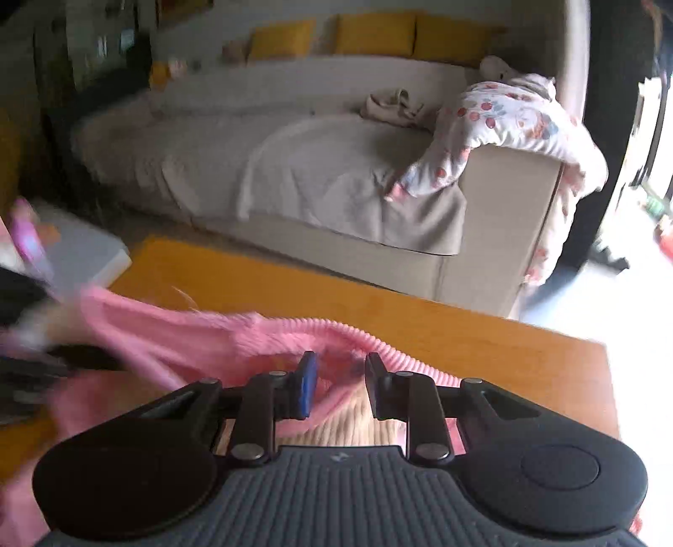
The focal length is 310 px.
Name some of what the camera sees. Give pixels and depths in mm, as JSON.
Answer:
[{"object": "white box", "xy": [84, 252], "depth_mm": 580}, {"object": "orange table", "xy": [462, 327], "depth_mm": 268}, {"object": "white cherry-print garment", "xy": [504, 122], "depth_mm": 491}, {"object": "beige sofa", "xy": [336, 168], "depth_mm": 800}]

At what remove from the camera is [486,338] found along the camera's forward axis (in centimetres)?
25.7

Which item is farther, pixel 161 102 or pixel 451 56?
pixel 161 102

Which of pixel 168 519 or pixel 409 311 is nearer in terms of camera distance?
pixel 168 519

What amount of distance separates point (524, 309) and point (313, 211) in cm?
80.2

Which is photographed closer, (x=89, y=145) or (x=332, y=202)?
(x=332, y=202)

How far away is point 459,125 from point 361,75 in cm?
85.6

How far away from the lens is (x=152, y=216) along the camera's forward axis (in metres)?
1.341

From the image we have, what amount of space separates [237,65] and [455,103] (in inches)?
58.60

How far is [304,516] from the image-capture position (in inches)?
1.70

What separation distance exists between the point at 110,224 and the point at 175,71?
1.142 metres

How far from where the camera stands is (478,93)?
1.737ft

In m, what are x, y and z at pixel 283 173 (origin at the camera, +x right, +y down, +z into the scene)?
(-0.164, -0.325, 0.853)

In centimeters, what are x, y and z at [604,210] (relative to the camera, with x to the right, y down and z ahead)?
(102.6, -30.0, 87.7)

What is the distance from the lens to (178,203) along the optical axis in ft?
3.790

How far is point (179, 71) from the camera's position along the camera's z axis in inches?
61.96

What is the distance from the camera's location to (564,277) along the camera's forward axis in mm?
1121

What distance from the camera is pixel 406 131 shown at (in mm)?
968
